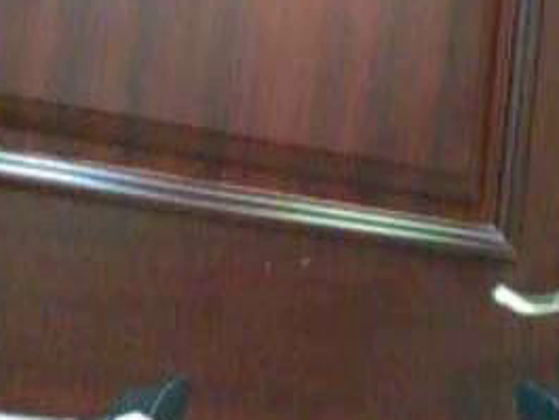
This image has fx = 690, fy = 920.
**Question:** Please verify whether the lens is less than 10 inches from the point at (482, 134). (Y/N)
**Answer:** N.

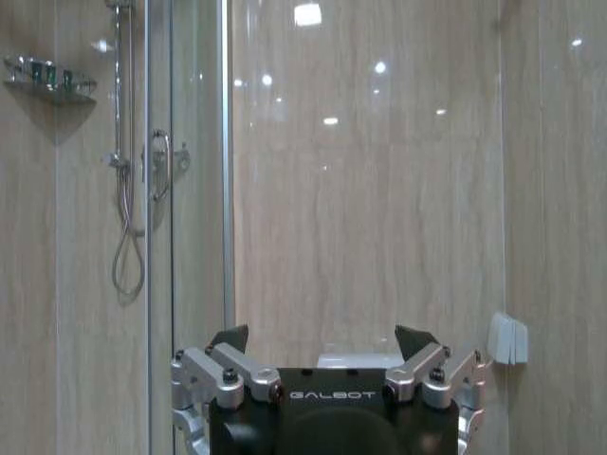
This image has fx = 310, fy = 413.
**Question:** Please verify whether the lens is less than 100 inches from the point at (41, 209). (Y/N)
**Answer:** Y.

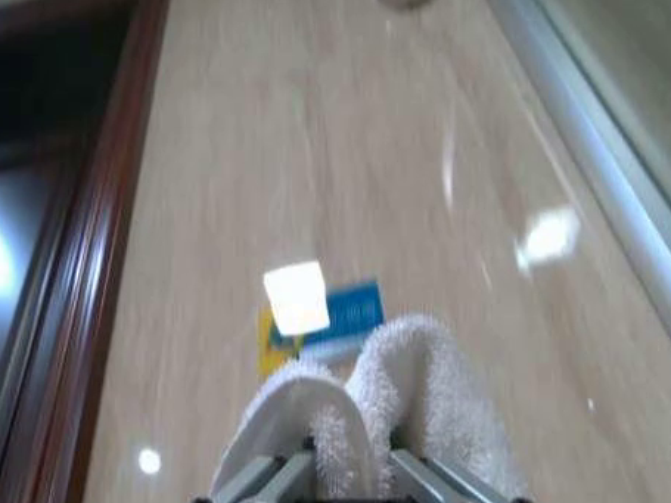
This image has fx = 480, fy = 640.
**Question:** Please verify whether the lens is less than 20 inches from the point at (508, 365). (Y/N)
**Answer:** Y.

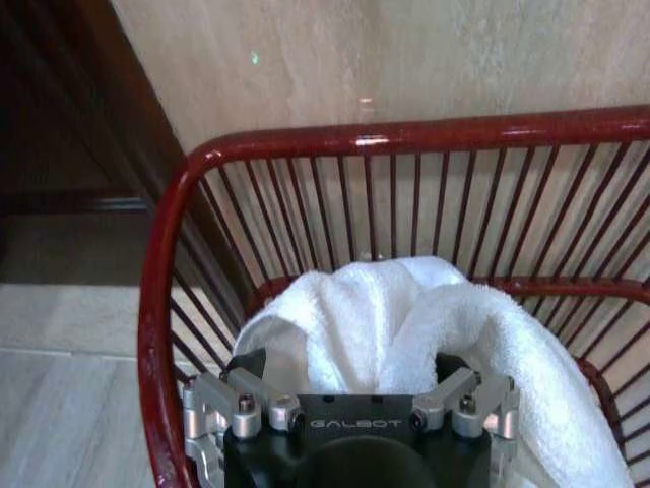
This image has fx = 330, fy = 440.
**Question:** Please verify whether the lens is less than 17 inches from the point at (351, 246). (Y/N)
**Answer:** Y.

